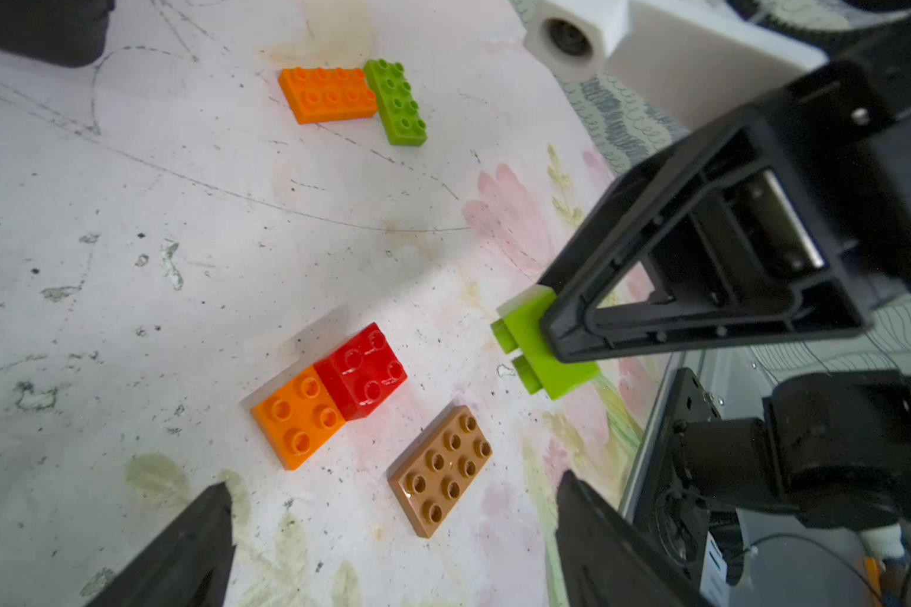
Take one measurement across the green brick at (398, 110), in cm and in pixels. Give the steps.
Actual span ≈ 6.7 cm
Edge pixels: (379, 59), (412, 145)
Apparent span = √((412 - 379)² + (145 - 59)²) = 92 px
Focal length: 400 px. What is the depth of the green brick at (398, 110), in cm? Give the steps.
Depth = focal length × actual span / apparent span = 400 × 6.7 / 92 = 29.1 cm
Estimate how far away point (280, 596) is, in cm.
16.5
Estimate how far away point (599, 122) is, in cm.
57.8
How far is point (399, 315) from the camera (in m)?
0.247
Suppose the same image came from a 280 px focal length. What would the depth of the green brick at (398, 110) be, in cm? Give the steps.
Depth = focal length × actual span / apparent span = 280 × 6.7 / 92 = 20.4 cm
